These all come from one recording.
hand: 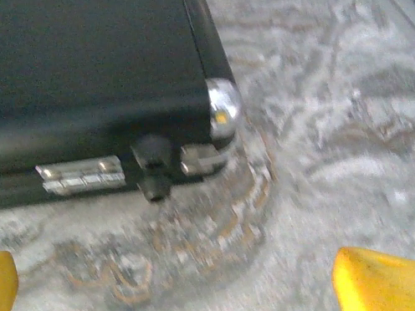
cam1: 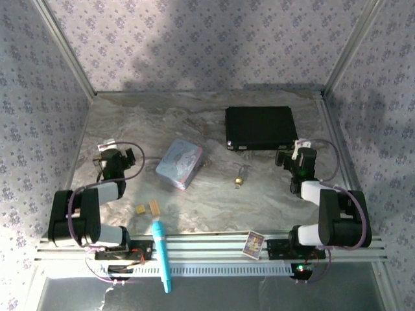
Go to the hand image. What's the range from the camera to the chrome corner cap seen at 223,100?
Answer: 121 millimetres
